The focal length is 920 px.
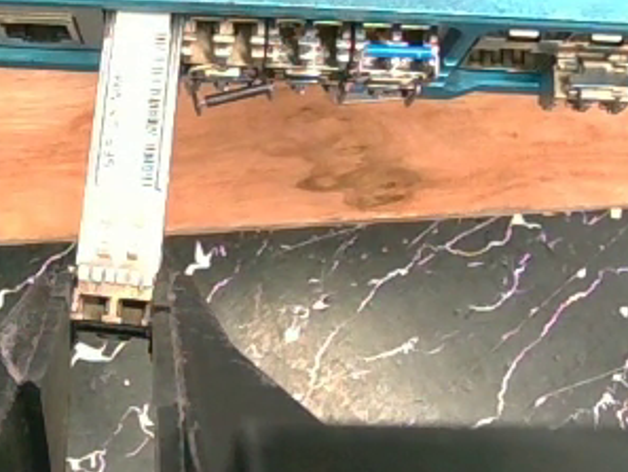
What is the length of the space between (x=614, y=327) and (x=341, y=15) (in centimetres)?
36.3

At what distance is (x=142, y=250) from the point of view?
0.14m

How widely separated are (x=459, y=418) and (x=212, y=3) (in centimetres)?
34.5

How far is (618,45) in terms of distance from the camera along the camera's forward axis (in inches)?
6.65

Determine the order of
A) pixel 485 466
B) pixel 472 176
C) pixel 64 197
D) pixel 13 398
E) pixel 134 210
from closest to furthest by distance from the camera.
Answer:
1. pixel 485 466
2. pixel 13 398
3. pixel 134 210
4. pixel 64 197
5. pixel 472 176

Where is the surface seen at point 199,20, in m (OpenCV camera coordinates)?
(-0.020, -0.037, 0.156)

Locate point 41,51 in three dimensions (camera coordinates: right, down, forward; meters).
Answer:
(-0.055, -0.037, 0.177)

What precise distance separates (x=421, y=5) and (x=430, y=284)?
1.067 feet

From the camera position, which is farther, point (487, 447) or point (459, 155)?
point (459, 155)

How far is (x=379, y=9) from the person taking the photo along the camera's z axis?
0.479 feet

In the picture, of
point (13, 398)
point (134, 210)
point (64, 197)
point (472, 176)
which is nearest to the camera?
point (13, 398)

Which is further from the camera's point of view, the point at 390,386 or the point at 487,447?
the point at 390,386

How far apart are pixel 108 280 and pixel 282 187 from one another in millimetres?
313

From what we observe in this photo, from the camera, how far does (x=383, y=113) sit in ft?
1.51

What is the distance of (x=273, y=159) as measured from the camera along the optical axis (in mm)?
449

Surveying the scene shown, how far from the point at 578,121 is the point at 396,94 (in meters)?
0.32

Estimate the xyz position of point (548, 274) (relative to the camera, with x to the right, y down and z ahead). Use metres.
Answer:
(0.112, 0.018, 0.473)

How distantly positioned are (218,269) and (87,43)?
0.921ft

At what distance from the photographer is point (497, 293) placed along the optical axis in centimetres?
46.8

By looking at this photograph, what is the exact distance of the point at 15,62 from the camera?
177 mm

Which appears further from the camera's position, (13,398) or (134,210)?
(134,210)

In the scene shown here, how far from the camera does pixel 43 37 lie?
17.0cm

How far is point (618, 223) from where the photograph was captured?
0.48 metres
